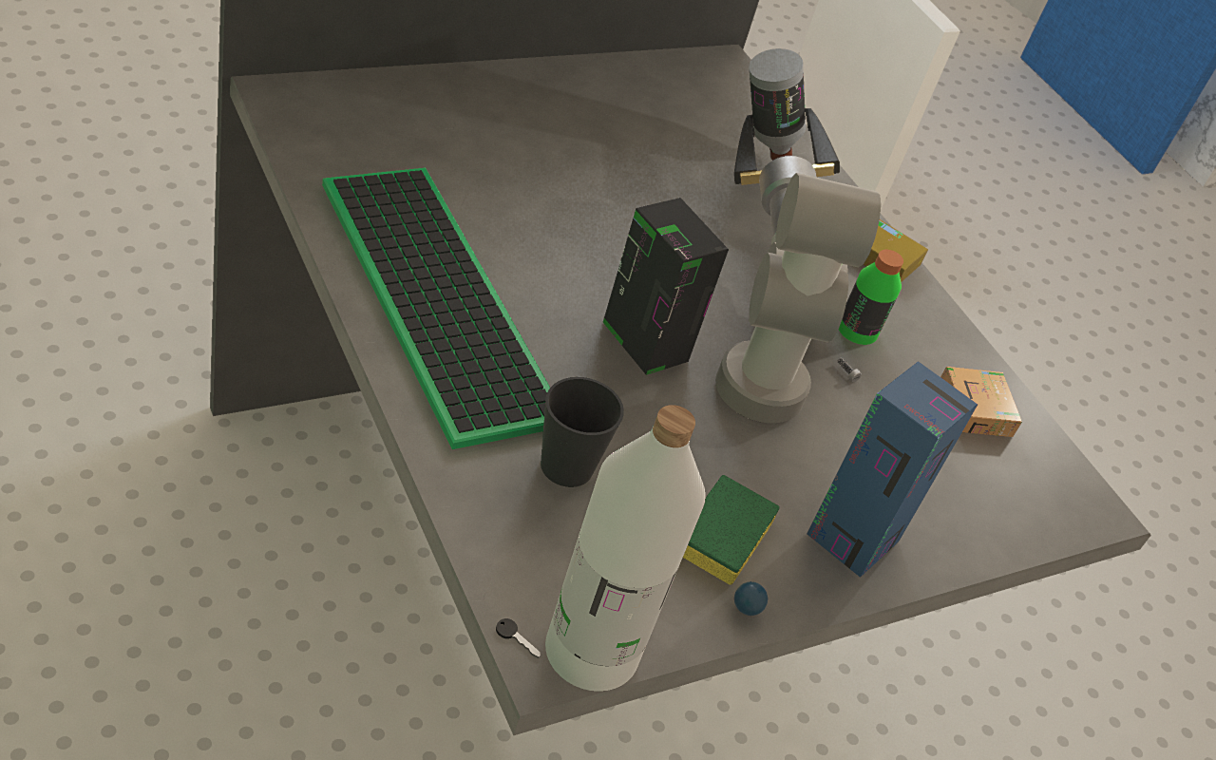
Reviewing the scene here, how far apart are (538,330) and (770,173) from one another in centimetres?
37.4

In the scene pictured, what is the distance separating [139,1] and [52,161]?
0.588m

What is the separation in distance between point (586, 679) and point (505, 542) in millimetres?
172

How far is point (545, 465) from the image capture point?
4.594 ft

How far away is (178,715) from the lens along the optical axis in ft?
6.006

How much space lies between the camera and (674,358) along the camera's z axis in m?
1.555

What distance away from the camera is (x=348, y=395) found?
229.8 cm

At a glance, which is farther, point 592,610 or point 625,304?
point 625,304

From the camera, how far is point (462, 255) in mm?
1599

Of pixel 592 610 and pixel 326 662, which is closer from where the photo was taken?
pixel 592 610

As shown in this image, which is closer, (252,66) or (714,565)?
(714,565)

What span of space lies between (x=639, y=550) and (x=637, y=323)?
47.4 cm

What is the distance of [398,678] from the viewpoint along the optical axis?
6.370 feet

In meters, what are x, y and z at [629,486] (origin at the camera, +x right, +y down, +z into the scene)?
(0.017, 0.083, 1.080)

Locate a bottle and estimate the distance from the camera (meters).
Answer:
(872,298), 1.619 meters

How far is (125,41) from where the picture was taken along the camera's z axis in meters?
2.859

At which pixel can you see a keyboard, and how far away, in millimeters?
(441, 307), 1529 millimeters

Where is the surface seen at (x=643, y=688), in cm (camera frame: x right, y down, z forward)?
(3.3, 28.1, 126.9)

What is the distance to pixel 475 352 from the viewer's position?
1.490 metres
